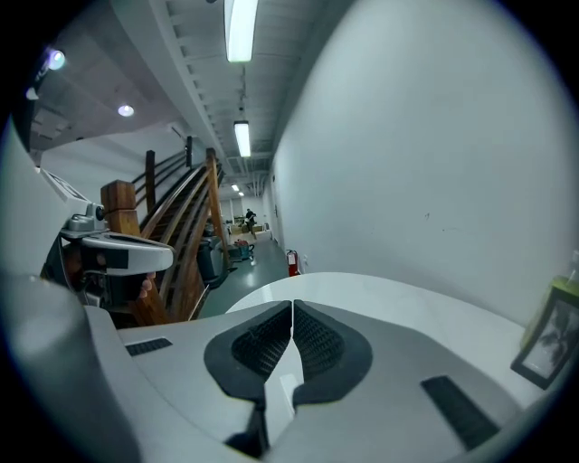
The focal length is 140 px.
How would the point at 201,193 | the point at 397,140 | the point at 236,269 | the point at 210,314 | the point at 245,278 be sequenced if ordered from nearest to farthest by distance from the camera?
the point at 397,140
the point at 210,314
the point at 201,193
the point at 245,278
the point at 236,269

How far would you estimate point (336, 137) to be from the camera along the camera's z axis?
69.9 cm

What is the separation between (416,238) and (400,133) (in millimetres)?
376

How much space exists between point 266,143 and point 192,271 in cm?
302.5

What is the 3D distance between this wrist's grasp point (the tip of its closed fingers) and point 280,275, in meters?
2.224

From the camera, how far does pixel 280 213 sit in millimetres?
3056

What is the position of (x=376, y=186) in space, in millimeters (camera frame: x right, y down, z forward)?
(356, -202, 517)

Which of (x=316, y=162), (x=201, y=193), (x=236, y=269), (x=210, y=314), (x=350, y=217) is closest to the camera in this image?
(x=350, y=217)

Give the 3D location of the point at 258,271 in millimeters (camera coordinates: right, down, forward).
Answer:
(-656, 705, 2448)

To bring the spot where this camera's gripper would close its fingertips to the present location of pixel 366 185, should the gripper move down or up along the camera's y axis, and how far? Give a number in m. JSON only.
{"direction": "up", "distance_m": 0.276}

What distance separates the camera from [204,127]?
157.6 centimetres

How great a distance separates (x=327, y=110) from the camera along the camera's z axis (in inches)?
28.36

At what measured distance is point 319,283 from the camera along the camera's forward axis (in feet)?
1.532

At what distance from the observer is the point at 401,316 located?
9.89 inches

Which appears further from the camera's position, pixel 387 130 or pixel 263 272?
pixel 263 272

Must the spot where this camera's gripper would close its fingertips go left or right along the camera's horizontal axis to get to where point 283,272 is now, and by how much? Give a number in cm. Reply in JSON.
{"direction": "left", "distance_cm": 16.6}

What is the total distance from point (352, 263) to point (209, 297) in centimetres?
192.4

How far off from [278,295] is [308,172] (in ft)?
3.677

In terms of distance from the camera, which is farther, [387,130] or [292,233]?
[292,233]

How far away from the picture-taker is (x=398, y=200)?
42.7cm

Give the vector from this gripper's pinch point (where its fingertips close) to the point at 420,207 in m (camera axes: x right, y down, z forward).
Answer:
(0.421, -0.139, 0.242)

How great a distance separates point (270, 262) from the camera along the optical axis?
2845 mm

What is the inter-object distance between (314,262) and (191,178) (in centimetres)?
179.4

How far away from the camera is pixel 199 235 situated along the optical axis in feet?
5.834

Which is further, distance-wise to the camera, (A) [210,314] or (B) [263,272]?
(B) [263,272]

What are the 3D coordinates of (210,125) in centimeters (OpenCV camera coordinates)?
(-136.9, -178.9, 169.0)

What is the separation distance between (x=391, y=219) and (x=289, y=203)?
5.673 feet
